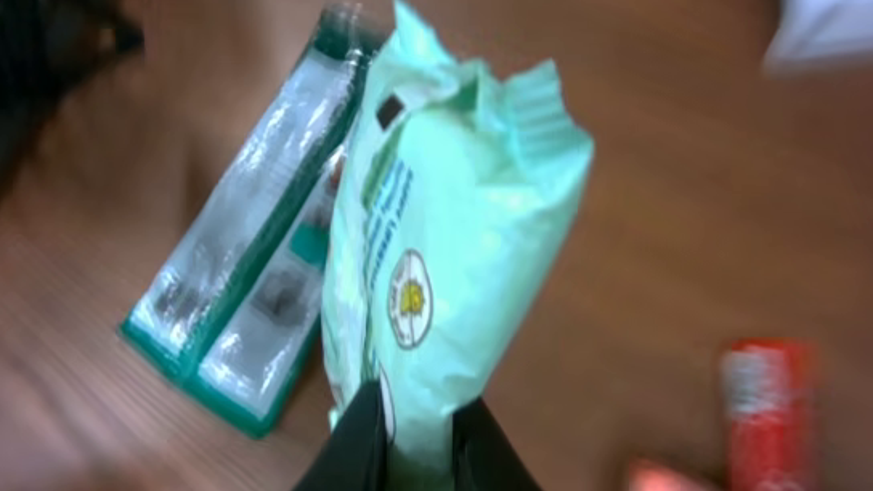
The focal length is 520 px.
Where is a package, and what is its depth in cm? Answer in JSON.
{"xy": [186, 305], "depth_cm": 37.8}
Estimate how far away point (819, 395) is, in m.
0.295
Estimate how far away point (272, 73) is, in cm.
42.9
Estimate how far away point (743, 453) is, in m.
0.292
